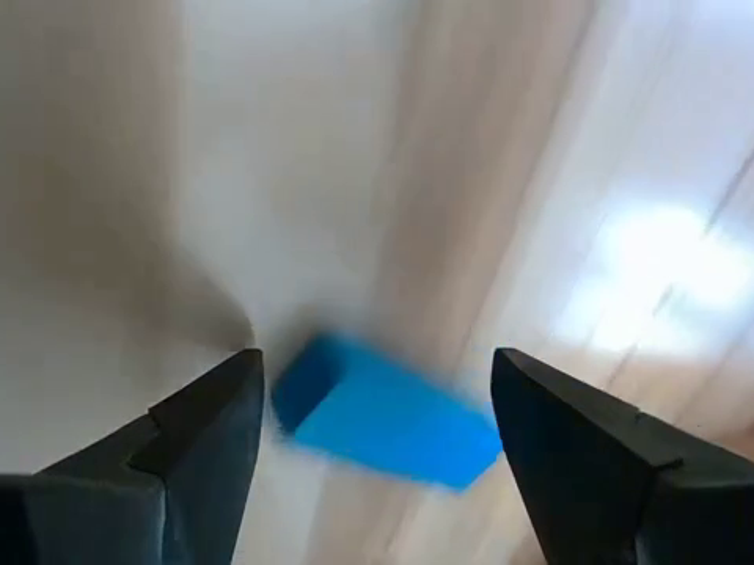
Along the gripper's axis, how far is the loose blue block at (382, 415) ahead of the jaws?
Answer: Approximately 0.9 centimetres.
